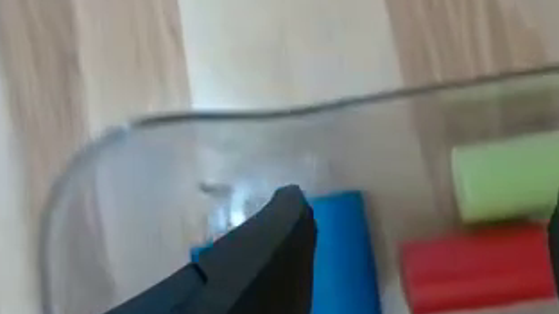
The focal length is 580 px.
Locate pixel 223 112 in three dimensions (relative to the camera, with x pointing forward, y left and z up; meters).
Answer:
(0.249, 0.022, 0.019)

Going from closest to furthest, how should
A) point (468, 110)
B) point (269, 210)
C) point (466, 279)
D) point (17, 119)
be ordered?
point (269, 210) → point (466, 279) → point (468, 110) → point (17, 119)

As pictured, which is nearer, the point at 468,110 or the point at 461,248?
the point at 461,248

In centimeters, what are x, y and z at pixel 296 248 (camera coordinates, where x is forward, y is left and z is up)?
(8.9, -0.3, -1.4)

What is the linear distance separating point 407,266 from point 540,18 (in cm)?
12.2

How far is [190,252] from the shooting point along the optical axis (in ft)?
0.81

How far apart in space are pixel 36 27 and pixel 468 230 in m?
0.20

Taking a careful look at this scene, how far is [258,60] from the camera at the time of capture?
0.815ft

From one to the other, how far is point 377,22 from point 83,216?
145 mm

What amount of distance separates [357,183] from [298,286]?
15.3cm

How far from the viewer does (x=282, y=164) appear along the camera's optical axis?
0.25 m

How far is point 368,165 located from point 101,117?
0.11 meters

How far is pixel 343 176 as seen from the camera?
0.24m

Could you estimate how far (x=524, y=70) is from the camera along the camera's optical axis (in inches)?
9.28

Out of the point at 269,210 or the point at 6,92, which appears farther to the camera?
the point at 6,92

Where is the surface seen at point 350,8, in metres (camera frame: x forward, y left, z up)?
(0.245, -0.031, 0.064)

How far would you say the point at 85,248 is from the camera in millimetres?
254

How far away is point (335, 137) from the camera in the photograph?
244 millimetres

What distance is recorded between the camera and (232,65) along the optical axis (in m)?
0.25

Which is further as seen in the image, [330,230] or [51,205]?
[51,205]

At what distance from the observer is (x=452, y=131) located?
0.24 meters

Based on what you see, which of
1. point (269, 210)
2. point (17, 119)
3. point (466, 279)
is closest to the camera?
point (269, 210)

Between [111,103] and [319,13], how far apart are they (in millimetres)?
94
